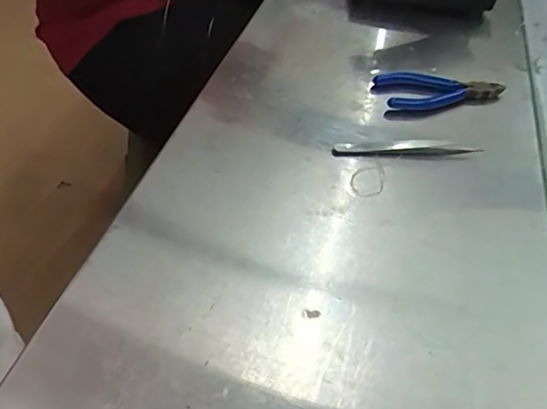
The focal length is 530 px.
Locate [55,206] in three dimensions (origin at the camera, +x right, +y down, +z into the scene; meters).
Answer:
(-0.584, 0.005, 1.424)

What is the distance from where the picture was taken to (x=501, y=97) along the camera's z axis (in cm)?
50.8

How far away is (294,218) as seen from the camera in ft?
1.232

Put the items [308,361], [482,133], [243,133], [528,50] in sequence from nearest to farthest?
[308,361]
[243,133]
[482,133]
[528,50]

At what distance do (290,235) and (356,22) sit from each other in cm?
35.8

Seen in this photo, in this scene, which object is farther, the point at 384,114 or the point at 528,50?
the point at 528,50

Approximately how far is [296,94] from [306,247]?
17.7 cm

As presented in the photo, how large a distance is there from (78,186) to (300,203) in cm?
114.3

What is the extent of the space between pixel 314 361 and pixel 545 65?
1.458ft

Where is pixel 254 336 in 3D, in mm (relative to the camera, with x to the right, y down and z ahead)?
(-11, 76, 308)

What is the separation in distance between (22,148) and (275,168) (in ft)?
4.224

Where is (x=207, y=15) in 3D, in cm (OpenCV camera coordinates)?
(-8.8, -25.2, 70.5)

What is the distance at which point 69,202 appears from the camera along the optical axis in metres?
1.410

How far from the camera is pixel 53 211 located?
1.428 m

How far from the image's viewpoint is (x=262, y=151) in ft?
1.386

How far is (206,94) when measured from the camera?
0.480m

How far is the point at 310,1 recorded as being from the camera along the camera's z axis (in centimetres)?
83.7

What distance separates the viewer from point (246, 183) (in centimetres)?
39.7

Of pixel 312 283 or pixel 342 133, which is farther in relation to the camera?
pixel 342 133

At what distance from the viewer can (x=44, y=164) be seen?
4.772ft

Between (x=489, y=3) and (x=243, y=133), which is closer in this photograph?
(x=243, y=133)

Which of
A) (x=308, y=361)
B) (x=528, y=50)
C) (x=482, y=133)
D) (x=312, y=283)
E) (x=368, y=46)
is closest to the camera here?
(x=308, y=361)
